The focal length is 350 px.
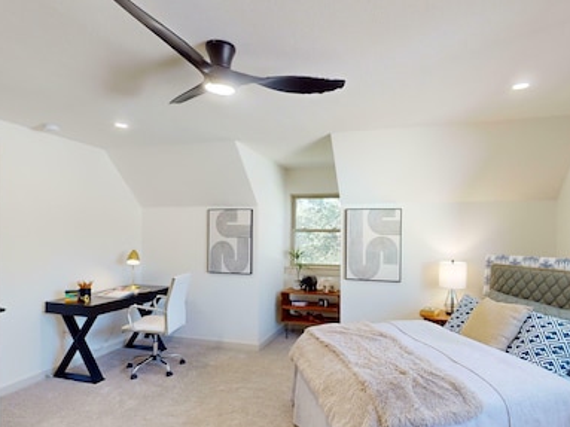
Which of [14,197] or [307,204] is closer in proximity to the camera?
[14,197]

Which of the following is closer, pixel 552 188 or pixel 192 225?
pixel 552 188

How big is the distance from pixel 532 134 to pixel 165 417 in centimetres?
401

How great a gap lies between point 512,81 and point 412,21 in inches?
43.3

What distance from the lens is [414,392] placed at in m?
1.64

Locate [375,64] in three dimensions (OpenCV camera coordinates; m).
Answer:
(0.55, -0.88, 2.13)

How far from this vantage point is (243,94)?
264 cm

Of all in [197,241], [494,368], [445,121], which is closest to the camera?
[494,368]

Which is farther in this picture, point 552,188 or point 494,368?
point 552,188

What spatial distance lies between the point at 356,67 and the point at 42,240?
11.2 ft

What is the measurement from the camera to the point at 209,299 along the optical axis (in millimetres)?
4652

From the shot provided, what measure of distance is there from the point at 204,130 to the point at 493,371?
307cm

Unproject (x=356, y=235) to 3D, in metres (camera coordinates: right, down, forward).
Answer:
(0.87, 0.28, 4.17)

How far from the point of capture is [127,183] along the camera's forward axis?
478cm

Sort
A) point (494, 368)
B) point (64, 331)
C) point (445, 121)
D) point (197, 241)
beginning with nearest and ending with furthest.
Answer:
1. point (494, 368)
2. point (445, 121)
3. point (64, 331)
4. point (197, 241)

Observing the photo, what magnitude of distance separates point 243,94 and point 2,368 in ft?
10.6

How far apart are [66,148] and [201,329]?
8.76 ft

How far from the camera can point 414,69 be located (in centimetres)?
217

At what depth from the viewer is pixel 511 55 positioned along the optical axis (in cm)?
199

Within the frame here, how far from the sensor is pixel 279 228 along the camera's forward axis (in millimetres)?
5164

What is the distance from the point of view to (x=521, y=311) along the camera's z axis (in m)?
2.42

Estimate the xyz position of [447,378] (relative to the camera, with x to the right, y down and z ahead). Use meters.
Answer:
(0.84, 0.85, 1.73)

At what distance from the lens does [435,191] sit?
3875 millimetres
